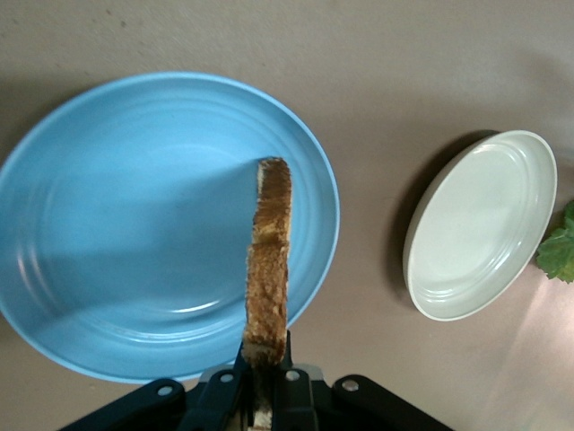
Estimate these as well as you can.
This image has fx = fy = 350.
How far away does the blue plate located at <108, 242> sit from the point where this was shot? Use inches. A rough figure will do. 8 in.
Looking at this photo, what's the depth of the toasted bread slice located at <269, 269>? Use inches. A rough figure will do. 5 in.
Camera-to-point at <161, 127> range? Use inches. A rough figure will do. 8 in.
